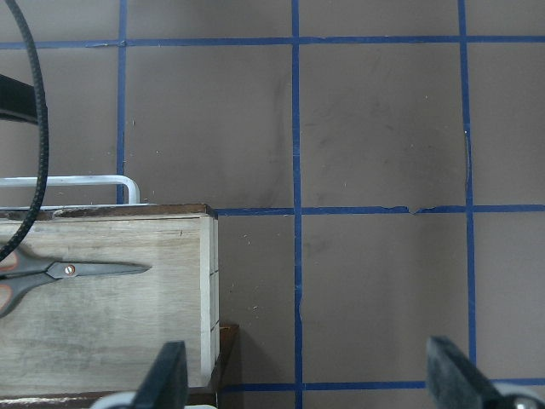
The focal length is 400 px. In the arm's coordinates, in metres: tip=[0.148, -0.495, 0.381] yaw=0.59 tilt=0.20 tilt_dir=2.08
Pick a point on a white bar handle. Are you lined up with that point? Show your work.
White bar handle: at (97, 179)
Spot straight below the gripper: (282, 275)
Error right in the image ≈ -0.186 m
Error up in the image ≈ 0.112 m
Image right, in the arm's axes = (cos(yaw), sin(yaw)) = (cos(0.59), sin(0.59)) = (0.831, 0.556)
Image up, in the arm's axes = (-sin(yaw), cos(yaw)) = (-0.556, 0.831)
Move = error right * image right + error up * image up = -0.186 * (0.831, 0.556) + 0.112 * (-0.556, 0.831) = (-0.217, -0.010) m
New position = tip + move = (0.148, -0.495) + (-0.217, -0.010) = (-0.069, -0.505) m
Distance to move = sqrt((-0.217)^2 + (-0.010)^2) = 0.217 m
Lined up (within 0.02 m)? 0.217 >= 0.02, so no
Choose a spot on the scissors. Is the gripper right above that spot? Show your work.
Scissors: at (31, 272)
Spot straight below the gripper: (282, 275)
Error right in the image ≈ -0.265 m
Error up in the image ≈ 0.018 m
Image right, in the arm's axes = (cos(yaw), sin(yaw)) = (cos(0.59), sin(0.59)) = (0.831, 0.556)
Image up, in the arm's axes = (-sin(yaw), cos(yaw)) = (-0.556, 0.831)
Move = error right * image right + error up * image up = -0.265 * (0.831, 0.556) + 0.018 * (-0.556, 0.831) = (-0.230, -0.132) m
New position = tip + move = (0.148, -0.495) + (-0.230, -0.132) = (-0.082, -0.627) m
Distance to move = sqrt((-0.230)^2 + (-0.132)^2) = 0.265 m
Lined up (within 0.02 m)? 0.265 >= 0.02, so no
